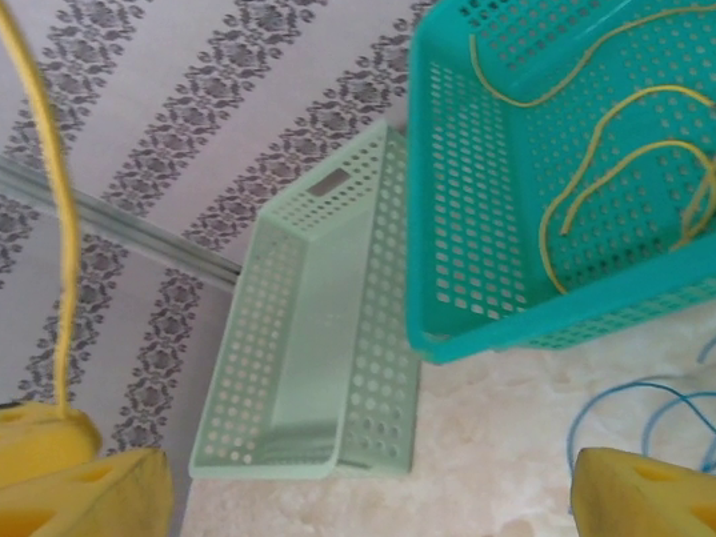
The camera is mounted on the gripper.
which nearer the light green basket near (330, 337) vs the spot at (495, 5):
the spot at (495, 5)
depth reading for the spot at (231, 72):
0.607 m
foreground pick, the spot at (112, 407) vs the spot at (610, 309):
the spot at (610, 309)
true distance the light green basket near (330, 337) to the spot at (299, 289):
0.121 m
measured distance the spot at (610, 309) to the spot at (112, 407):
0.720 m
farther from lens, the spot at (440, 100) or the spot at (532, 397):
the spot at (440, 100)
the spot at (299, 289) z distance from camera:
0.684 m
